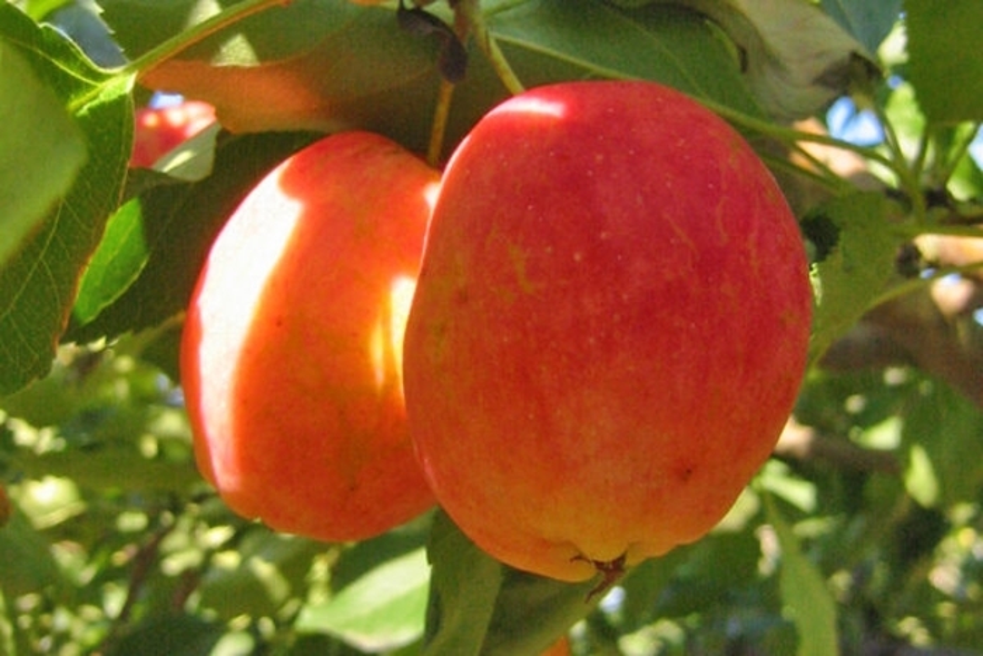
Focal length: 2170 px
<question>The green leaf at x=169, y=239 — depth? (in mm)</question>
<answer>219 millimetres</answer>
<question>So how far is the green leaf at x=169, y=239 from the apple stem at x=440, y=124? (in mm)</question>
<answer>32 millimetres</answer>
